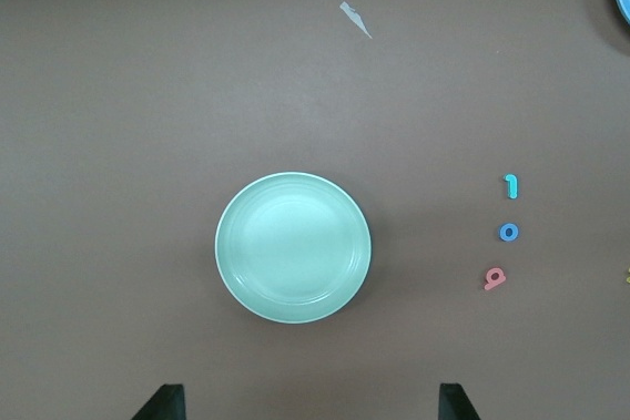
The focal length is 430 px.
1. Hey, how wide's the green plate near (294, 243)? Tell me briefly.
19.7 centimeters
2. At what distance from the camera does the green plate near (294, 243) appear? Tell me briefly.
Somewhere near 56.8 centimeters.
